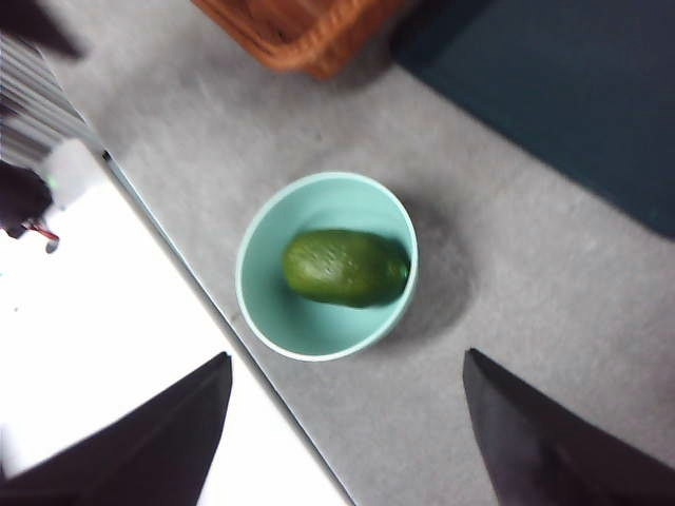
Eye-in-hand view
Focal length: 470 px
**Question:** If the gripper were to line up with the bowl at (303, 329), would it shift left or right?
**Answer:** Left.

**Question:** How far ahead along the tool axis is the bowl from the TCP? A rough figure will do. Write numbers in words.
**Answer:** Seventeen centimetres.

